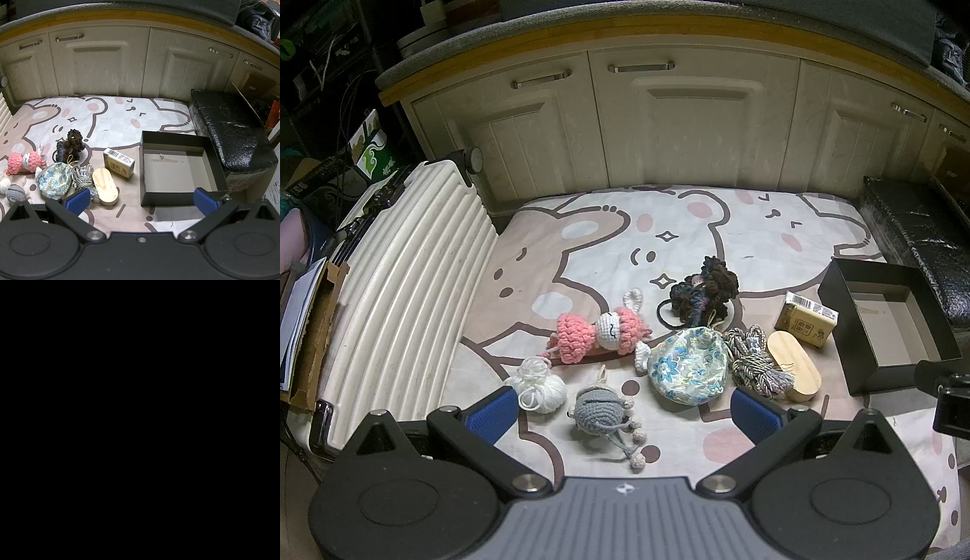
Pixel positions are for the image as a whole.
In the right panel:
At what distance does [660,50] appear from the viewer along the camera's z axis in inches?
15.23

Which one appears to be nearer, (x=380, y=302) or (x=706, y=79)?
(x=380, y=302)

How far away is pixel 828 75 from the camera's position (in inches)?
14.11

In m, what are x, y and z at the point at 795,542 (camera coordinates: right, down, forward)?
(0.027, 0.040, 0.037)

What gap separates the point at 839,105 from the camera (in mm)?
400

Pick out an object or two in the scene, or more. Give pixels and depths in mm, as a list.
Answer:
- cabinet doors (694,129): 500 mm
- printed cloth (711,223): 509 mm

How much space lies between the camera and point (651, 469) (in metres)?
0.32

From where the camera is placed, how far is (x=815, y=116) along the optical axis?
43.4 cm

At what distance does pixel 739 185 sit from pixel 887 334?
39.2 cm

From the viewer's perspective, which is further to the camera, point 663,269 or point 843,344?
point 663,269

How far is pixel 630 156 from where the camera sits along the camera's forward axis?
1.855 feet

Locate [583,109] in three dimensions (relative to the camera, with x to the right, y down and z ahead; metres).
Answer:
(-0.090, -0.353, 0.488)

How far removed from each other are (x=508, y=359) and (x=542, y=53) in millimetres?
498

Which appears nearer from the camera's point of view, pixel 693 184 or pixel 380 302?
pixel 380 302

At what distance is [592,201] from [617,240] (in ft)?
0.43

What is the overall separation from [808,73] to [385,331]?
28.60 inches

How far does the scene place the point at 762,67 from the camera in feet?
1.23

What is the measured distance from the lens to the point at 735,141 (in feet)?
1.66
